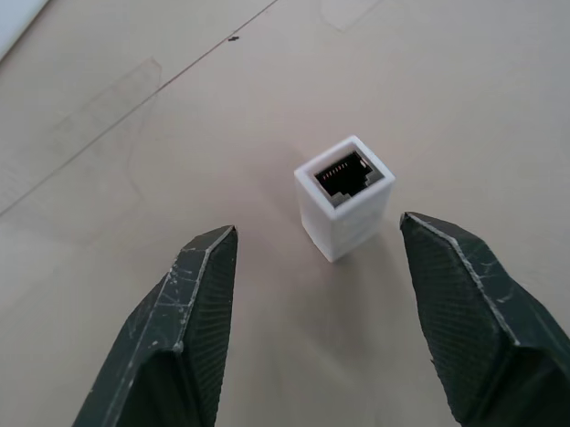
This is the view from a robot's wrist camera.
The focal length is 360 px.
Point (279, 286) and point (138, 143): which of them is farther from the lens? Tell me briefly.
Point (138, 143) is further.
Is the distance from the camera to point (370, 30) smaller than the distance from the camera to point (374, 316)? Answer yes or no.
no
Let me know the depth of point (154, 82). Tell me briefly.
18.8 centimeters from the camera.
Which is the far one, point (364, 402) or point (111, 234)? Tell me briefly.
The farther one is point (111, 234).
